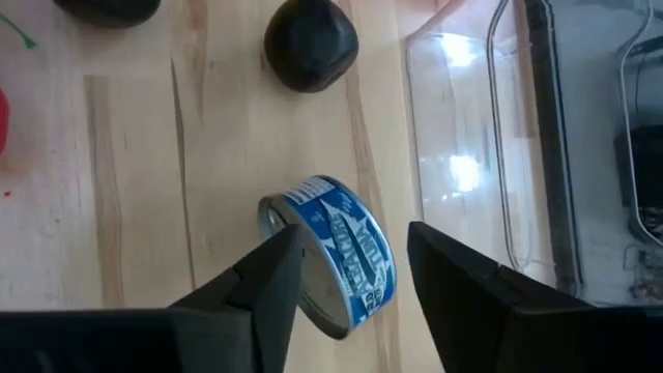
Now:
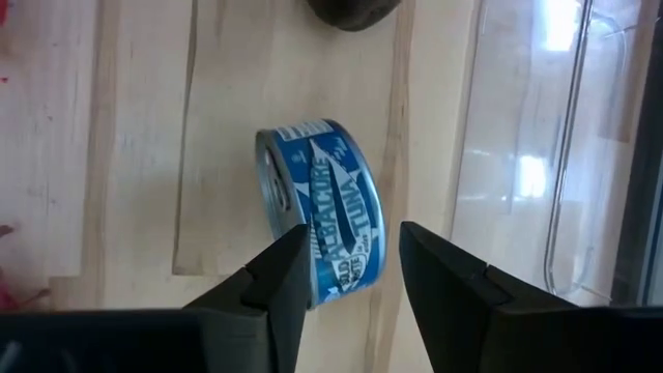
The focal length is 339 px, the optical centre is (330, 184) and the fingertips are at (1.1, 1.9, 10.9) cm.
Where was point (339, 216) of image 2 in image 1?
[360, 258]
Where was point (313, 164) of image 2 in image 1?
[330, 220]
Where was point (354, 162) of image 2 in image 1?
[360, 211]
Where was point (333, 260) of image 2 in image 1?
[361, 294]
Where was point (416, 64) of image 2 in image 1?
[368, 107]
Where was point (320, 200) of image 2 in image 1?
[344, 249]
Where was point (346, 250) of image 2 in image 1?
[370, 284]
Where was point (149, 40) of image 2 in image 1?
[140, 130]
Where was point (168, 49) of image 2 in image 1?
[158, 135]
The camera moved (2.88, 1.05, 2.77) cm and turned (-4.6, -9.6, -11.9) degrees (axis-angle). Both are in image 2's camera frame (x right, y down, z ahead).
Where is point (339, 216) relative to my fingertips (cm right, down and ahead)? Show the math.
Same point in image 1: (360, 258)
Lens distortion: small
Without the rotation = (360, 258) rotated by (4.6, 9.6, 11.9) degrees = (404, 242)
Shift in x = 404 - 339 = 65 px
Pixels from centre = 404 - 330 = 74 px
Depth = (focal length * move right - pixels from centre * move ahead) / shift = (339 * 2.88 - 74 * 2.77) / 65 = (976.32 - 204.98) / 65 = 771.34 / 65 = 11.9 cm
Right of the camera = (x - centre x) * depth / focal length = (339 - 330) * 11.9 / 339 = 0.3 cm
Down from the camera = (y - centre y) * depth / focal length = (216 - 184) * 11.9 / 339 = 1.1 cm
Offset = (right, down, depth) - fingertips = (0.3, 1.1, 11.9) - (1.1, 1.9, 10.9) = (-0.8, -0.8, 1.0) cm
Between the fingers? maybe
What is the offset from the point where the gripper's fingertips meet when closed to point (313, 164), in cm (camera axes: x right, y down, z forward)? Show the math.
Same point in image 1: (330, 220)
Lens distortion: small
Without the rotation = (330, 220) rotated by (4.6, 9.6, 11.9) degrees = (382, 198)
Shift in x = 382 - 313 = 69 px
Pixels from centre = 382 - 330 = 52 px
Depth = (focal length * move right - pixels from centre * move ahead) / shift = (339 * 2.88 - 52 * 2.77) / 69 = (976.32 - 144.04) / 69 = 832.28 / 69 = 12.1 cm
Right of the camera = (x - centre x) * depth / focal length = (313 - 330) * 12.1 / 339 = -0.6 cm
Down from the camera = (y - centre y) * depth / focal length = (164 - 184) * 12.1 / 339 = -0.7 cm
Offset = (right, down, depth) - fingertips = (-0.6, -0.7, 12.1) - (1.1, 1.9, 10.9) = (-1.7, -2.6, 1.2) cm
Between the fingers? no
